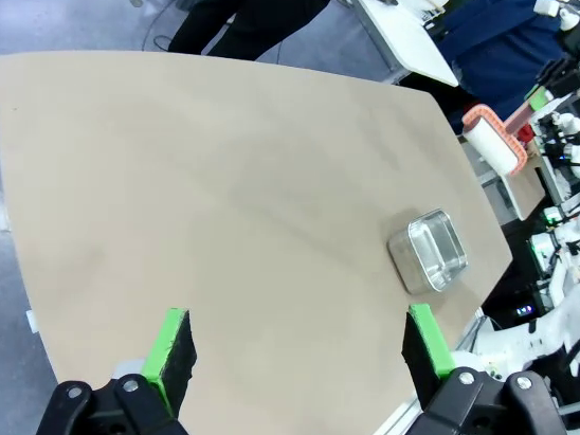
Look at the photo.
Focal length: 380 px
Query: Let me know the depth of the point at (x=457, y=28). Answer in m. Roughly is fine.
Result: 1.65 m.
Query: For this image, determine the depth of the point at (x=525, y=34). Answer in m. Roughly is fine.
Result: 1.43 m.
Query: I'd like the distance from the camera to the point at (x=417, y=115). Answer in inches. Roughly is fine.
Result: 39 in.
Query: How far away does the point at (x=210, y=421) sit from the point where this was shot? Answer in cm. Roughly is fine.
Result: 34 cm.
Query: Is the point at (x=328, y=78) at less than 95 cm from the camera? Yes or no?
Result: Yes.
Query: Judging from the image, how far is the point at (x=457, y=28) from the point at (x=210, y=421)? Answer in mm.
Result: 1986 mm.
